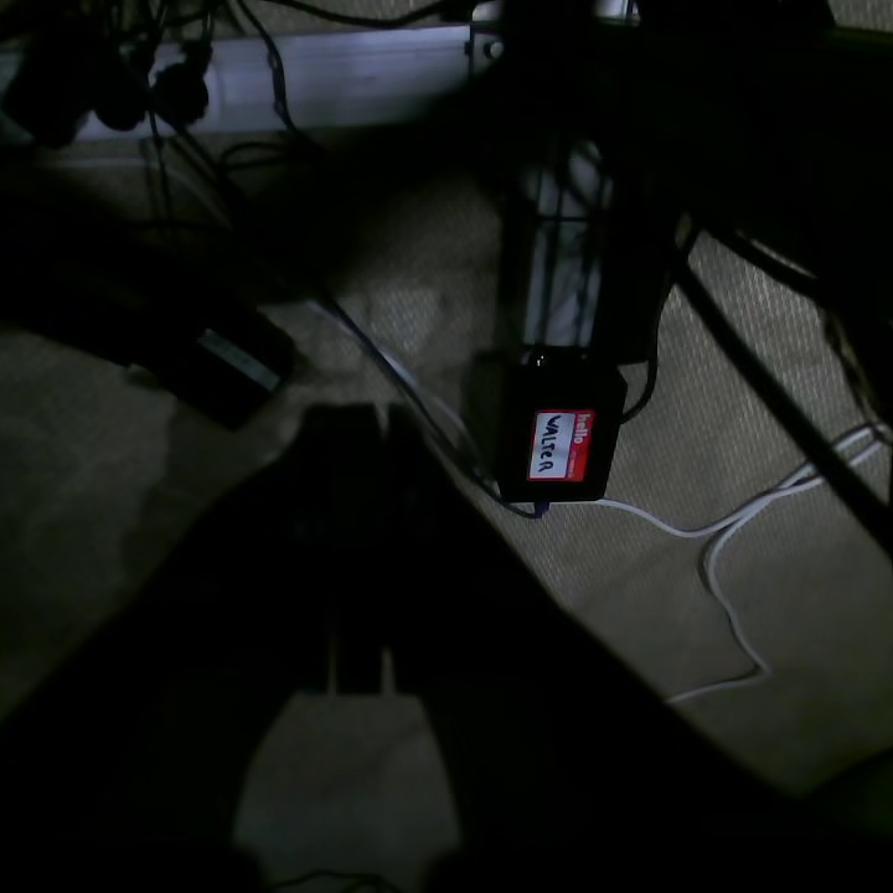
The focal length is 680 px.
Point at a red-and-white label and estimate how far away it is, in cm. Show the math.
Position in the image: (559, 457)
Edges: (556, 481), (565, 409)
Size in pixels = sqrt((565 - 556)^2 + (481 - 409)^2) = 73 px
Physical size ≈ 6.7 cm
Distance from the camera = focal length * physical size / size in pixels = 680 * 6.7 / 73 = 62.4 cm
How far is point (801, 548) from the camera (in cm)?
76.1
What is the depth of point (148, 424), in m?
0.65
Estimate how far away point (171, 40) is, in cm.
47.2
